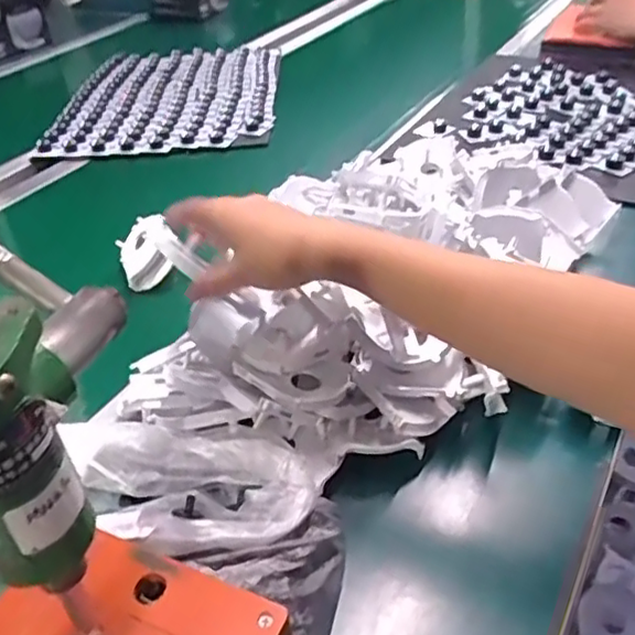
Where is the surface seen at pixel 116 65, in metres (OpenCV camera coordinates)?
(-0.364, -0.455, 1.209)

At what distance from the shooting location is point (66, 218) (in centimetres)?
98.5

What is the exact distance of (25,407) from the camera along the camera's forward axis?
227mm

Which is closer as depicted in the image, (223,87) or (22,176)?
(22,176)

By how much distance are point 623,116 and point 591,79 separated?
12.7 cm

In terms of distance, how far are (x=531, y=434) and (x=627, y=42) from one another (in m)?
0.727

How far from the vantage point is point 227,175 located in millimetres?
984

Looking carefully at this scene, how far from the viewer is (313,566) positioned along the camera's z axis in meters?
0.415

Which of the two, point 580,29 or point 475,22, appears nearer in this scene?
point 580,29

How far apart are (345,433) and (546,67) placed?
80.6 centimetres

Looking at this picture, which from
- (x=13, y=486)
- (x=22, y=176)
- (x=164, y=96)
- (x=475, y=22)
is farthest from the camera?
(x=475, y=22)

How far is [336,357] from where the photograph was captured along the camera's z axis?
1.712 ft

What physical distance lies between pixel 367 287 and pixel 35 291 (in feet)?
0.648

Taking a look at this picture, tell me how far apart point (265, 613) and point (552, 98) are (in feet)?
2.827

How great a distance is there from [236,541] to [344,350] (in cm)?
16.9

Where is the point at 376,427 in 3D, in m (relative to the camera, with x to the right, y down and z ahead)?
(0.045, 0.084, 0.509)

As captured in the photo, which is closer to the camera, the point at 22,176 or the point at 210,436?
the point at 210,436

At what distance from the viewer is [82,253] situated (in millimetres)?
1011

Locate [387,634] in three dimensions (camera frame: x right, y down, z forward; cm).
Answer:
(4.2, 19.1, 40.3)

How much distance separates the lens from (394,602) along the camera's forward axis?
419 millimetres

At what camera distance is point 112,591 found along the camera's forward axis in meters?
0.362

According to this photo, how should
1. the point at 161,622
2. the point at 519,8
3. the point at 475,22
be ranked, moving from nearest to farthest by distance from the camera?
the point at 161,622 < the point at 519,8 < the point at 475,22

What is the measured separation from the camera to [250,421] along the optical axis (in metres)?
0.499
